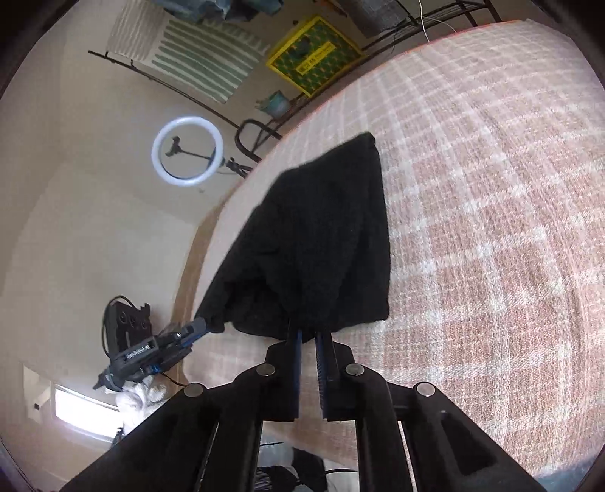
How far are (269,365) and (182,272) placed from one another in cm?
302.6

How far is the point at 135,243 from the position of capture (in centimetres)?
229.1

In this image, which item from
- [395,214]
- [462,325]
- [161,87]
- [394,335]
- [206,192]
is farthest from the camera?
[206,192]

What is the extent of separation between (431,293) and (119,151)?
2797mm

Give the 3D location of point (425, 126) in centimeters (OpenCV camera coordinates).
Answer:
(14.3, -16.0, 21.3)

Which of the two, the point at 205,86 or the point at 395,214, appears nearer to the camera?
the point at 395,214

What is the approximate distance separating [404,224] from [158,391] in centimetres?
34.8

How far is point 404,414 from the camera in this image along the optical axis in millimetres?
63

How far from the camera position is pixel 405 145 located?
8.92 inches

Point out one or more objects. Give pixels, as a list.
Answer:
- yellow box [314, 55]
- ring light [187, 151]

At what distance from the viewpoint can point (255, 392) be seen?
6.8cm

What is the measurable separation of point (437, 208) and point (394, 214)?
0.149ft

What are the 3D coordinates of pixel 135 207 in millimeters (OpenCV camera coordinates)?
(-2175, -691, 2344)

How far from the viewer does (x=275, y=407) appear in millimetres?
69

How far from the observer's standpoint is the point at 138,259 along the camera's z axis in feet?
7.50

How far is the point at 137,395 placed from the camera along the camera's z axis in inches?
7.94

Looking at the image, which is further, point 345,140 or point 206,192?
point 206,192

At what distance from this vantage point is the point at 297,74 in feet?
2.54
